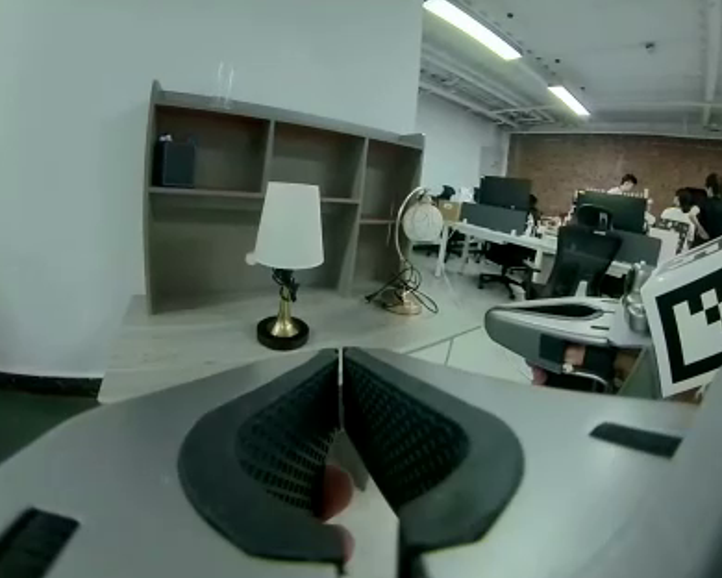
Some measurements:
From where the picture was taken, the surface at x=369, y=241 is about one hundred eleven centimetres away.
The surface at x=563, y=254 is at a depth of one hundred eighty-one centimetres.
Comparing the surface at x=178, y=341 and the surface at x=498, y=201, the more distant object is the surface at x=498, y=201.
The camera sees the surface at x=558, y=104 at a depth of three hundred seventy-three centimetres.
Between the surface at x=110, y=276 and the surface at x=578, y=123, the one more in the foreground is the surface at x=110, y=276.
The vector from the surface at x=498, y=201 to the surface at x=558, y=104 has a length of three hundred four centimetres.
